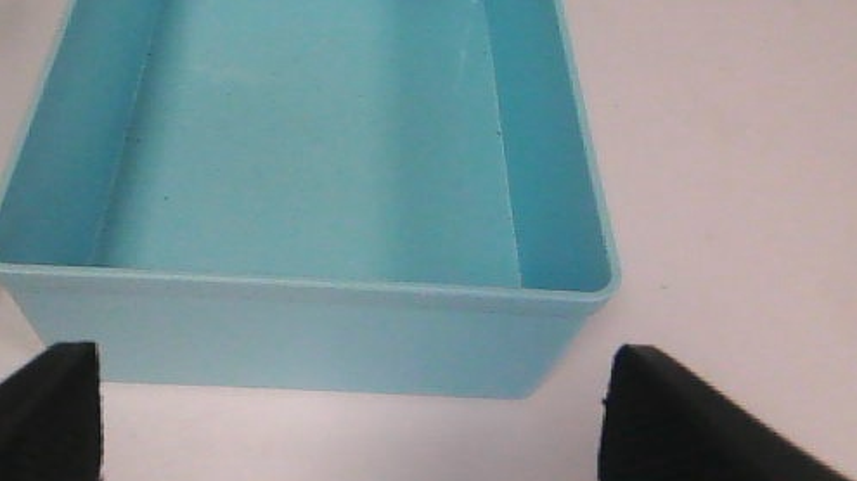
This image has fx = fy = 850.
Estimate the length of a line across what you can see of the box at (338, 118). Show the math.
Physical span ≈ 23.6 cm
Edges: (39, 99), (585, 134)
Span in the image = √((585 − 39)² + (134 − 99)²) = 547 px
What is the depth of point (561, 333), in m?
0.342
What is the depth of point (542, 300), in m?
0.316
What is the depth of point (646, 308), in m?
0.436
